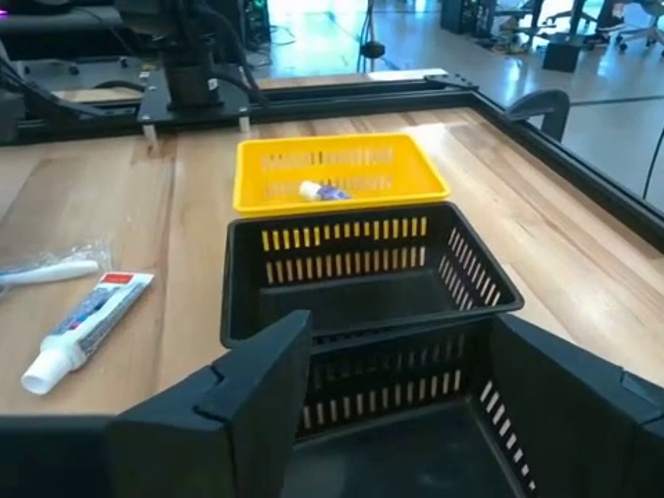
Could you check which is nearer to the camera, pixel (255, 89) or the black basket @ (345, 277)? Tell me briefly. Answer: Should be the black basket @ (345, 277).
Could you check which is nearer to the camera, pixel (421, 479) or pixel (310, 184)? Tell me briefly. Answer: Should be pixel (421, 479).
Could you check which is nearer to the camera, pixel (451, 414) or pixel (565, 363)? Tell me briefly. Answer: Should be pixel (565, 363).
Could you check which is nearer to the camera, pixel (386, 354) or pixel (248, 429)? Tell me briefly. Answer: Should be pixel (248, 429).
What distance separates pixel (255, 89) from pixel (565, 363)? Tell me briefly. Answer: Best guess: 21.9 inches.
